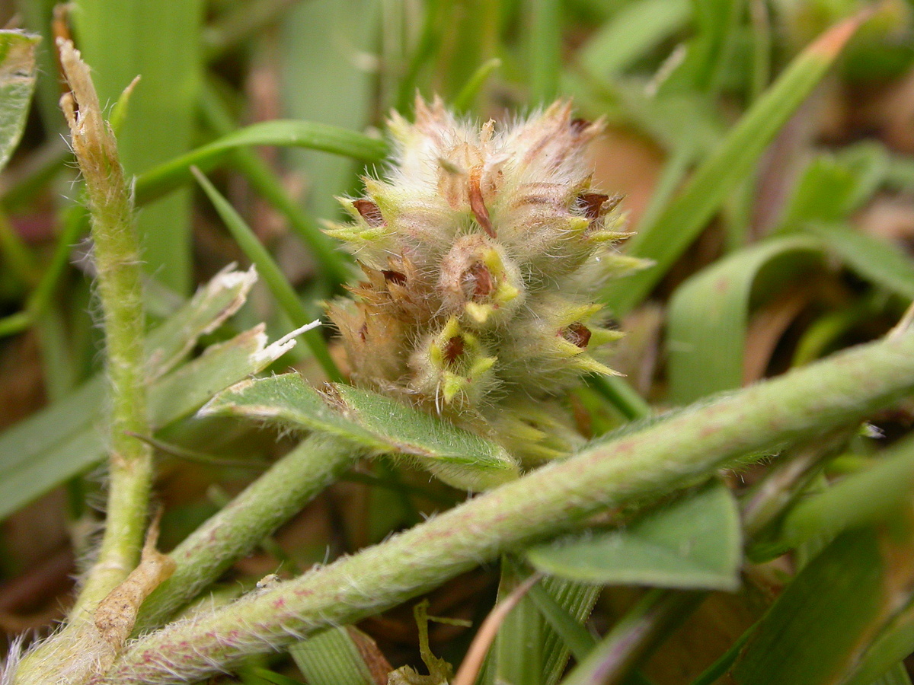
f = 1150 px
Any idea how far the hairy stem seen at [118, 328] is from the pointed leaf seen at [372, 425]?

0.4 inches

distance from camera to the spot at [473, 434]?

1.5 inches

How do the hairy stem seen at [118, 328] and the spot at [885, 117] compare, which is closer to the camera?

the hairy stem seen at [118, 328]

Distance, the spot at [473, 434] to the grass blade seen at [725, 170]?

0.9 inches

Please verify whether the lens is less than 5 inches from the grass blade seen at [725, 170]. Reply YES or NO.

YES

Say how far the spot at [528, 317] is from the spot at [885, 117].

1.6 inches

